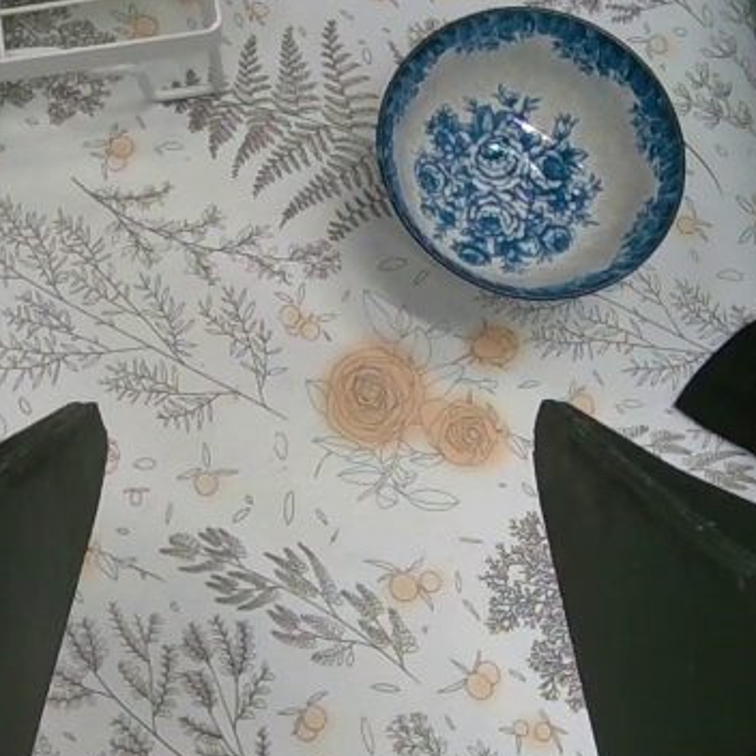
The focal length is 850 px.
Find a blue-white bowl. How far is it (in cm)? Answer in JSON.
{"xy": [531, 153], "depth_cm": 36.6}
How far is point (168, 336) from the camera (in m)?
0.351
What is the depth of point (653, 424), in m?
0.356
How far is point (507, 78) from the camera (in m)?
0.357
